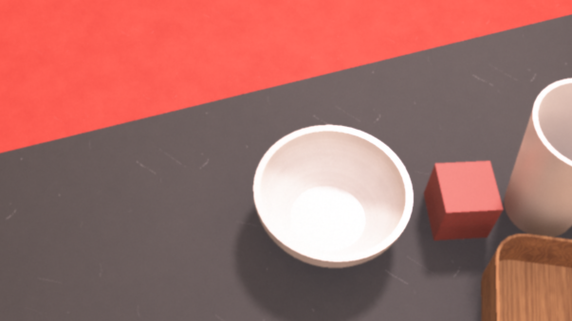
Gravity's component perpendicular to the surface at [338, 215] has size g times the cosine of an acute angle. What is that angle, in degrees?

0

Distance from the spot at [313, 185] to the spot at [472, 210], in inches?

4.9

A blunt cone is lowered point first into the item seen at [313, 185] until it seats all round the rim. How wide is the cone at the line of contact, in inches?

4.2

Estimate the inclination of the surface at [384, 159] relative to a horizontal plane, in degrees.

79

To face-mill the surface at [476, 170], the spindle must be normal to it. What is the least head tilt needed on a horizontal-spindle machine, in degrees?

90

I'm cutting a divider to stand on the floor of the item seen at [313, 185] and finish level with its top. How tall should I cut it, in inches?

1.6

